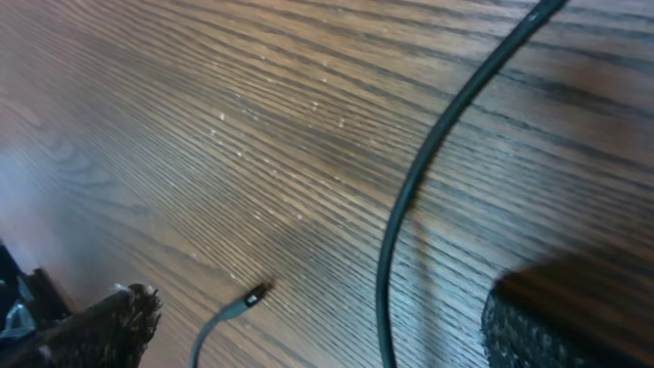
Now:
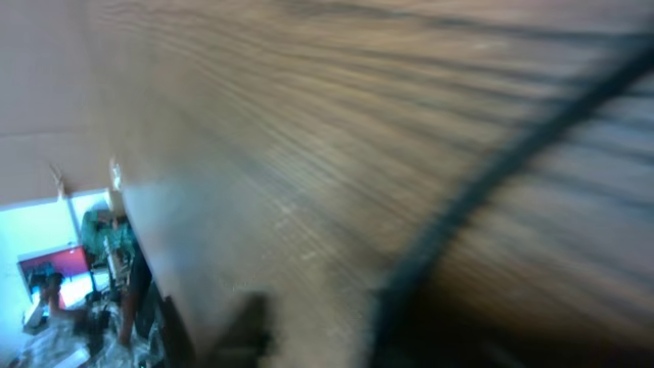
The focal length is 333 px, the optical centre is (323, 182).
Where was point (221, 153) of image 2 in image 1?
[145, 75]
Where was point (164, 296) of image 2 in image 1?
[38, 266]
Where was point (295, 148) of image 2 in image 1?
[233, 57]
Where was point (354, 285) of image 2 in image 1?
[280, 165]
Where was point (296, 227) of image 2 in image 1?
[228, 129]
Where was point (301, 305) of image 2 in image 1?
[229, 201]
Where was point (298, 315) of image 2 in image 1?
[224, 213]
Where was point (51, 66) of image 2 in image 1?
out of view
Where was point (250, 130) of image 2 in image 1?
[184, 46]
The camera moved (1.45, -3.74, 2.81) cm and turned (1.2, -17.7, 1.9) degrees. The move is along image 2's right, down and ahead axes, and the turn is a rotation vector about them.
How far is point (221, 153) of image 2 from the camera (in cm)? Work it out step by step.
In image 1: (145, 75)
Lens distortion: small
Without the rotation = (145, 75) rotated by (-1.2, 17.7, -1.9) degrees = (260, 97)
Parallax in y = 97 - 153 = -56 px
Pixels from centre = 97 - 182 = -85 px
Depth = (focal length * move down - pixels from centre * move ahead) / parallax = (333 * (-3.74) - (-85) * 2.81) / (-56) = (-1245.42 - (-238.85)) / (-56) = -1006.57 / (-56) = 18.0 cm
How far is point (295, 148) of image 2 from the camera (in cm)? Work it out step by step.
In image 1: (233, 57)
Lens distortion: small
Without the rotation = (233, 57) rotated by (-1.2, 17.7, -1.9) degrees = (334, 70)
Parallax in y = 70 - 148 = -78 px
Pixels from centre = 70 - 182 = -112 px
Depth = (focal length * move down - pixels from centre * move ahead) / parallax = (333 * (-3.74) - (-112) * 2.81) / (-78) = (-1245.42 - (-314.72)) / (-78) = -930.7 / (-78) = 11.9 cm
